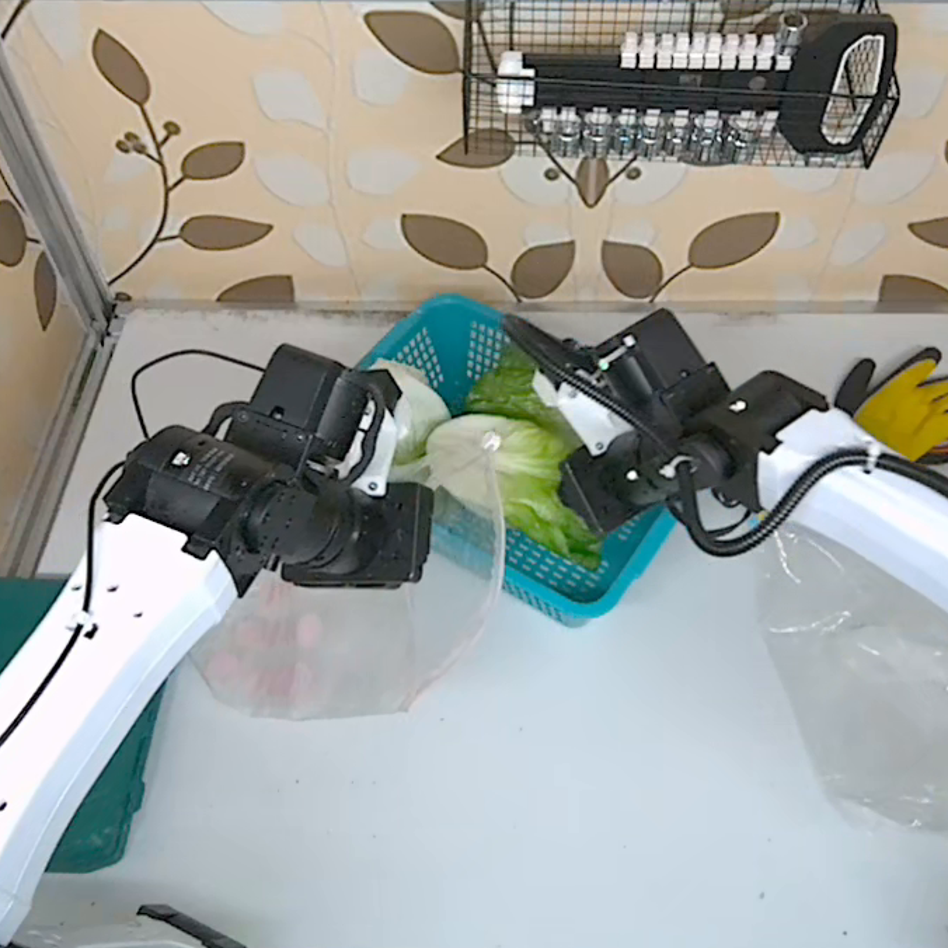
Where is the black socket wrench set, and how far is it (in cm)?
(816, 84), 85.5 cm
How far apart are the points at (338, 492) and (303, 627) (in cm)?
25.6
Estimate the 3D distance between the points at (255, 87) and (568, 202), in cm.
35.0
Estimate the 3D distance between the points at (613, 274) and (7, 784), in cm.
92.7
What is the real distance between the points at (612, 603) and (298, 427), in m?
0.397
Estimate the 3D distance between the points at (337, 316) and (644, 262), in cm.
37.1
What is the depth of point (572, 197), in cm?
114.8
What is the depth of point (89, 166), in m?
1.131
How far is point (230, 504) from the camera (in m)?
0.504
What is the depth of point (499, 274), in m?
1.236
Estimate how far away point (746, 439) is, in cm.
62.6
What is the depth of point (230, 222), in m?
1.170
